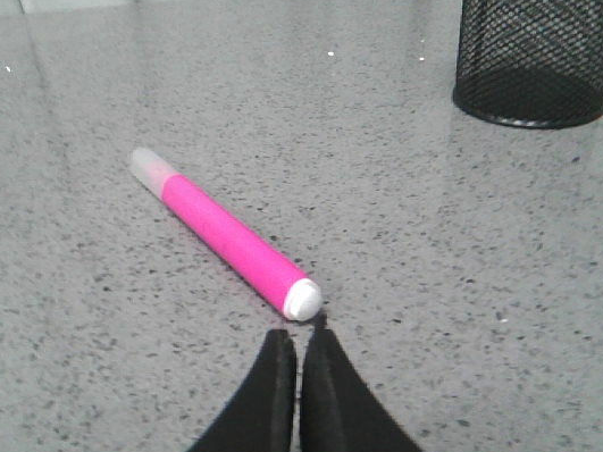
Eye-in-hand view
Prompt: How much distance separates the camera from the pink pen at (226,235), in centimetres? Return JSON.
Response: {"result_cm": 20.8}

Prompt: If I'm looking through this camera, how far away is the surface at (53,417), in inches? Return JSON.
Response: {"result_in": 6.5}

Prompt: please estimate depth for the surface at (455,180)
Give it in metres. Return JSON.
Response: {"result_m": 0.255}

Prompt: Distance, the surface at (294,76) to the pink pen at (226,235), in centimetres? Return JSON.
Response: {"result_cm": 19.4}

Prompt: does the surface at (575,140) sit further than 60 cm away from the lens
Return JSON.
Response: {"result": false}

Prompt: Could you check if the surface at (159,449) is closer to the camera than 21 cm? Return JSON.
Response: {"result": true}

